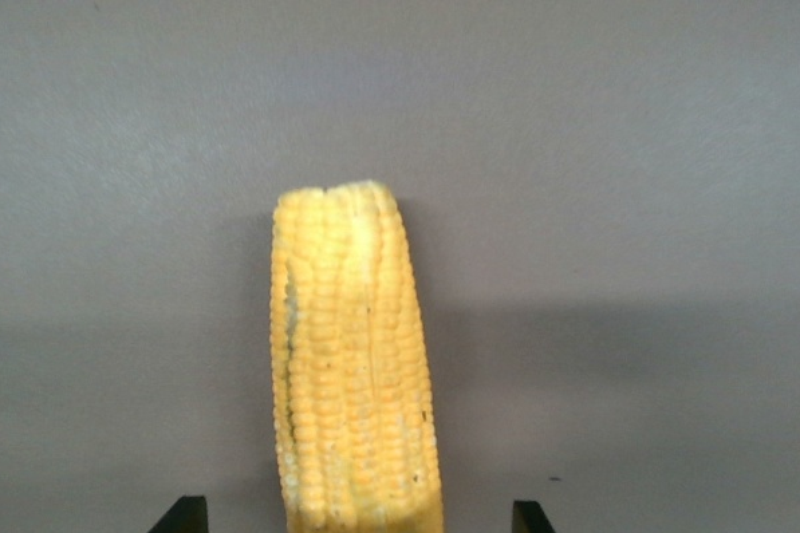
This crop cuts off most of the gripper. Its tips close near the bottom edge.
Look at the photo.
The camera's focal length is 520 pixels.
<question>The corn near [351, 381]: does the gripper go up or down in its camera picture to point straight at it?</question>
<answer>Up</answer>
